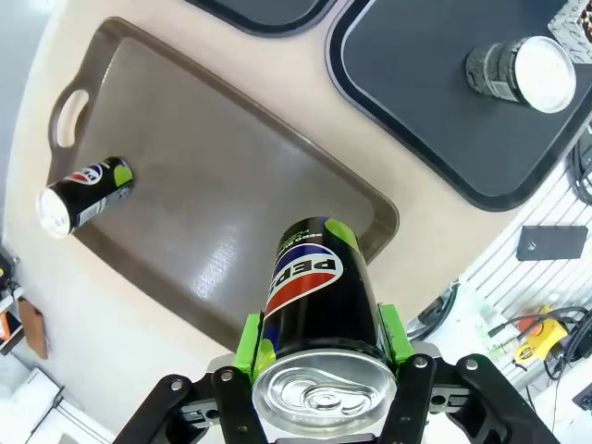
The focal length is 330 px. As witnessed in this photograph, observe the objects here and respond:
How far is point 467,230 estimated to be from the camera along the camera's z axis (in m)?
0.342

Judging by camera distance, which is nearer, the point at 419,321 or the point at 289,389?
the point at 289,389

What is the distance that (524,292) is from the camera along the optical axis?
0.532m

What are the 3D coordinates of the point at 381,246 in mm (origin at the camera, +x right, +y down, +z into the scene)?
(82, 8, 338)

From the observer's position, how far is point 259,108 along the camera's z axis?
1.016 feet

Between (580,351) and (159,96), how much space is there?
91.0 cm

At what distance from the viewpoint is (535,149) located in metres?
0.290

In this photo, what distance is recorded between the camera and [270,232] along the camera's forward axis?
14.63 inches

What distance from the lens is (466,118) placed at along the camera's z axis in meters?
0.289

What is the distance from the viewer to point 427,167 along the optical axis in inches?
12.53

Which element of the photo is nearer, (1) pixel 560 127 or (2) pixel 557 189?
(1) pixel 560 127

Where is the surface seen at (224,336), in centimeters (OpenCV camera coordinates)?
(-10.7, 13.3, 43.3)

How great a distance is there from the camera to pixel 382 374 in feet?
0.318

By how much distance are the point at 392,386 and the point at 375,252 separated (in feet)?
0.828

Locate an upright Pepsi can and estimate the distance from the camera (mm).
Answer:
(313,288), 122 mm

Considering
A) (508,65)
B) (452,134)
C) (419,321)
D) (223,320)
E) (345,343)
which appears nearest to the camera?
(345,343)

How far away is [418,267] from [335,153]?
16.4cm

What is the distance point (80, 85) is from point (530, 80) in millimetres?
437
